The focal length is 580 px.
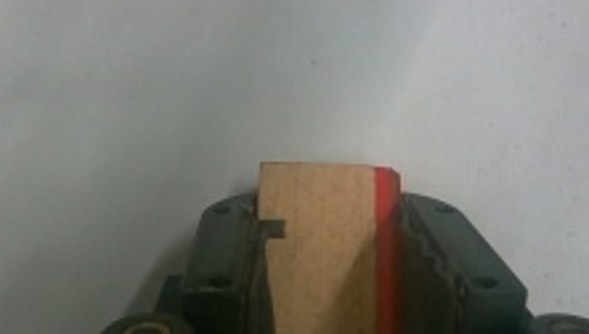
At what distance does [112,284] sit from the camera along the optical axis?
0.110 meters

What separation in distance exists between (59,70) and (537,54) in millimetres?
102

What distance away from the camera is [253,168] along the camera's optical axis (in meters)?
0.118

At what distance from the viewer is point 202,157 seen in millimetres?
118

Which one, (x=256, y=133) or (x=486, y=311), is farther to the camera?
(x=256, y=133)

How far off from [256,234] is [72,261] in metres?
0.047

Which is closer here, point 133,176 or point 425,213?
point 425,213

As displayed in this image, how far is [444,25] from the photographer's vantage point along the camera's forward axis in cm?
12.9

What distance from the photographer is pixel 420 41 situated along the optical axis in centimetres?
12.7

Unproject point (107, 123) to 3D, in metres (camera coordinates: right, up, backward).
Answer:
(-0.039, 0.009, -0.120)

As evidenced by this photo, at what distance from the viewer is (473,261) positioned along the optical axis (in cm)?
7.3

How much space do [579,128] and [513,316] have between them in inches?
2.80

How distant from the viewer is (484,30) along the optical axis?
128 mm

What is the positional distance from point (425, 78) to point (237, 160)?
0.142 ft

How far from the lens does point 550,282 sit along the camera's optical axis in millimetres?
113

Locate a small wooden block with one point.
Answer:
[322,266]

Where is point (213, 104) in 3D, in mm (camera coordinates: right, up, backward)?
(-17, 13, -122)
